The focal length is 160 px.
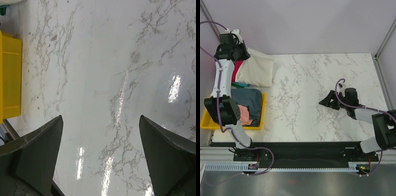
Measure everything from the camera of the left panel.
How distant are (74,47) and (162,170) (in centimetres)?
22.1

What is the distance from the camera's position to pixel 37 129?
11.2cm

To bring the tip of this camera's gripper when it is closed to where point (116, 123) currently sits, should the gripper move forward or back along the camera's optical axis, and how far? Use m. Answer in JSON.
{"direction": "forward", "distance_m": 0.055}

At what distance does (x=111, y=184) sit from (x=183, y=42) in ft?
0.640

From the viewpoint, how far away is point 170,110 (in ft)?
0.497

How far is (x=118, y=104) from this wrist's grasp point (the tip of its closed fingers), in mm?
57

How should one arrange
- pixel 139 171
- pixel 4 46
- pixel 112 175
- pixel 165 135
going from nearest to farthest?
pixel 165 135 < pixel 139 171 < pixel 112 175 < pixel 4 46

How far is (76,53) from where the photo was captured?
0.839 ft

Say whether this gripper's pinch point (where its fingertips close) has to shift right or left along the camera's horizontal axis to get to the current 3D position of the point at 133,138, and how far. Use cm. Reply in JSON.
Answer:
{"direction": "right", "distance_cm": 3.9}

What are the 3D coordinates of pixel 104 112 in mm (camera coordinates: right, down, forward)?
(8, 20, 219)

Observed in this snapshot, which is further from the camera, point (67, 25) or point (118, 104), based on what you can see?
point (67, 25)

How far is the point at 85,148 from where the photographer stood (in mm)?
256

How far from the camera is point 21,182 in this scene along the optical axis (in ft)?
0.245

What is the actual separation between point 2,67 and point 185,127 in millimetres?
428

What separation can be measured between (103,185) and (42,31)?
317mm

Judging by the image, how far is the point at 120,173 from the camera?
0.671 ft

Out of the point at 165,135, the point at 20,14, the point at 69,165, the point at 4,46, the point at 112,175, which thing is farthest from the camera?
the point at 20,14

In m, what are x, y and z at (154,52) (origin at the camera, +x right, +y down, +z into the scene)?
(0.058, -0.046, 0.159)

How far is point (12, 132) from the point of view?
57.1cm

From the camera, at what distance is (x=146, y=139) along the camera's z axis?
127 millimetres

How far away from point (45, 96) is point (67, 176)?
0.561 feet

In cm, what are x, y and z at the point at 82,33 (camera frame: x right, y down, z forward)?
(-2.3, -9.7, 24.2)

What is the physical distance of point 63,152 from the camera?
310 mm

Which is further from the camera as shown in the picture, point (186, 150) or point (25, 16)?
point (25, 16)

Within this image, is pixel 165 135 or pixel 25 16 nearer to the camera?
pixel 165 135

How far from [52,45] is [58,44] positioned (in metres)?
0.022

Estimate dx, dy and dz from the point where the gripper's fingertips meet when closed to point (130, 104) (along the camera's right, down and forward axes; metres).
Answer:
(0.035, -0.013, 0.037)
